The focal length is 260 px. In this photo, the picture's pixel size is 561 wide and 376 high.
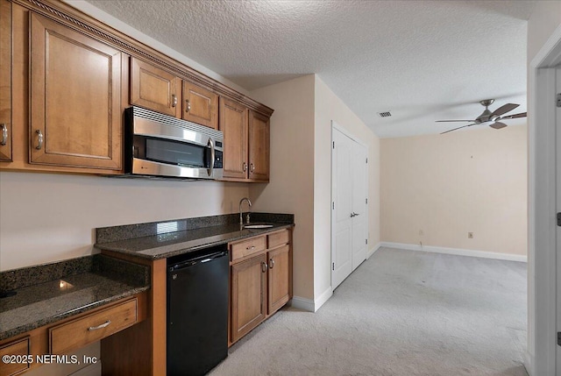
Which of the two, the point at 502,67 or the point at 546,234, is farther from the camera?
the point at 502,67

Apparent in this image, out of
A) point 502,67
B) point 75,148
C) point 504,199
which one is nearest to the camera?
point 75,148

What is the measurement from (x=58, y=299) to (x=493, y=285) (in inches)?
188

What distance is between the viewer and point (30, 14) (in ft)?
4.33

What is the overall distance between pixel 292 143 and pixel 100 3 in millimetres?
1962

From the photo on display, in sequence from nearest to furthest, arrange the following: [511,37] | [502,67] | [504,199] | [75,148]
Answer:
[75,148]
[511,37]
[502,67]
[504,199]

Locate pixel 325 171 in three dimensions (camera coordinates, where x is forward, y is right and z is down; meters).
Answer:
(3.13, 0.54, -0.20)

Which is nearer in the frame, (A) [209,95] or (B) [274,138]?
(A) [209,95]

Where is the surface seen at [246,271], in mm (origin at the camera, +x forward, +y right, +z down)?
(2291, -294, 725)

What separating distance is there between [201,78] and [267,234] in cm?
152

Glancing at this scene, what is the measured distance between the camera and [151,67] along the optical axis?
6.19ft

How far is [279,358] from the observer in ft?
6.78

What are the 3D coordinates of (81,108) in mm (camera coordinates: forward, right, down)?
(1525, -1156, -463)

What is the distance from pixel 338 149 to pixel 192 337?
2.72m

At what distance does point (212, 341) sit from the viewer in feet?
6.27

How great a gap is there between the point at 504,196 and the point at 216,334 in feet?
19.1

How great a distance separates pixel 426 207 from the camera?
5.70 metres

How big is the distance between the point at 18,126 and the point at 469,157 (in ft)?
21.4

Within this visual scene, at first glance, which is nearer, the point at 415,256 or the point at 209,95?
the point at 209,95

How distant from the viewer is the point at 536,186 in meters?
1.81

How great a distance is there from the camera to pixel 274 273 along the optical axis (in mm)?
2664

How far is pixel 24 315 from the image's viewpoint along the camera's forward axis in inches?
45.7

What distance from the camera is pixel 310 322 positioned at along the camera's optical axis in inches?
104
